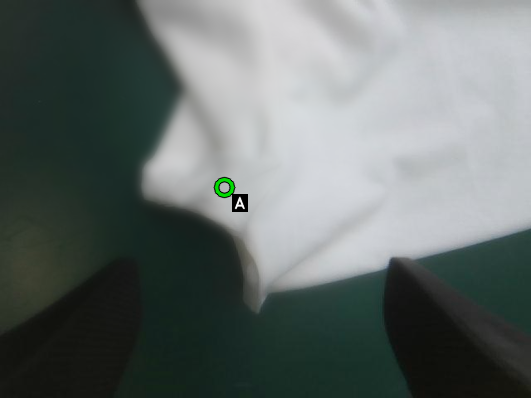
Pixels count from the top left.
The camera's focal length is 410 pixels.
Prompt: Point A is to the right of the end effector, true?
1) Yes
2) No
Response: 2) No

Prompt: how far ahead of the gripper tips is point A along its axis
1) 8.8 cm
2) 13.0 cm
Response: 1) 8.8 cm

